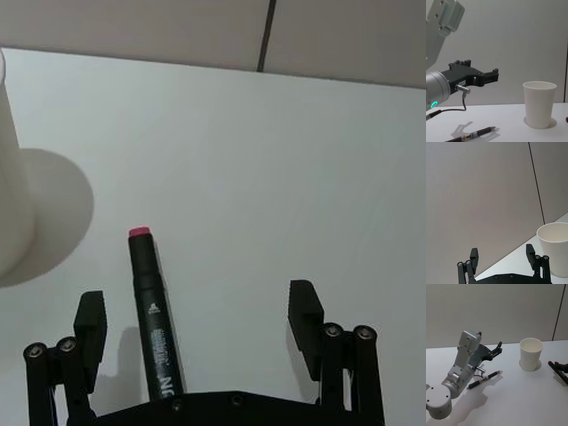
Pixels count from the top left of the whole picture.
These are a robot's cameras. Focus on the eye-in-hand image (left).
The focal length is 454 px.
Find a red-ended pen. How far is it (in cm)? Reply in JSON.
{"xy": [155, 319], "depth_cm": 21.9}
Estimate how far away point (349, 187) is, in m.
0.30
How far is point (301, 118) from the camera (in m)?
0.33
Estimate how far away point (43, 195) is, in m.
0.28
